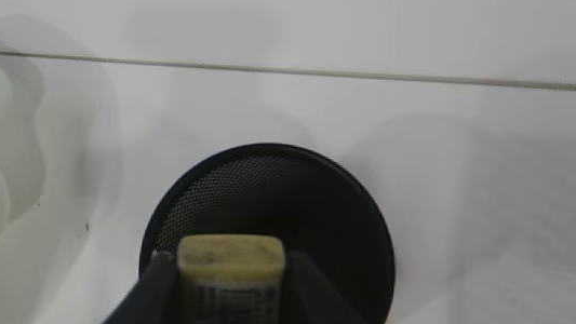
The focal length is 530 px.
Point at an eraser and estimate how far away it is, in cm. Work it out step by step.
Location: (230, 312)
Endpoints: (185, 314), (278, 314)
Size in the image = 278 - 185 = 93 px
Actual size ~ 1.9 cm
Depth = focal length * actual size / size in the image = 530 * 1.9 / 93 = 10.8 cm
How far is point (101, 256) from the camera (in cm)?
29.2
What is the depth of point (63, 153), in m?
0.32
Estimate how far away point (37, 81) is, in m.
0.34
